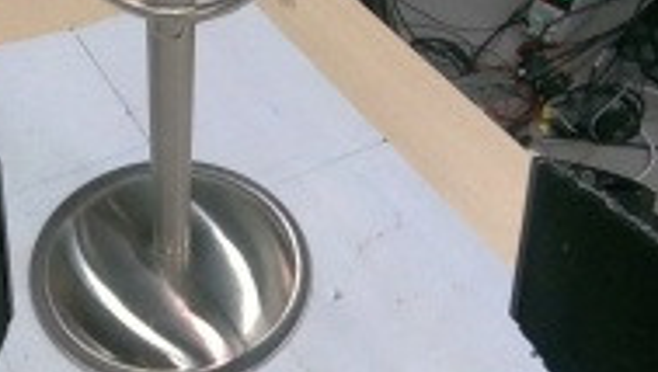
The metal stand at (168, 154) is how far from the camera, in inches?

about 13.3 in

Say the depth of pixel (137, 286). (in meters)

about 0.375 m

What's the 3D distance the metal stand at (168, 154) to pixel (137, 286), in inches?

about 3.1 in

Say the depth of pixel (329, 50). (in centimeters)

about 56.1 cm

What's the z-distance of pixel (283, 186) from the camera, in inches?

about 17.4 in

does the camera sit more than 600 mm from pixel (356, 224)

no

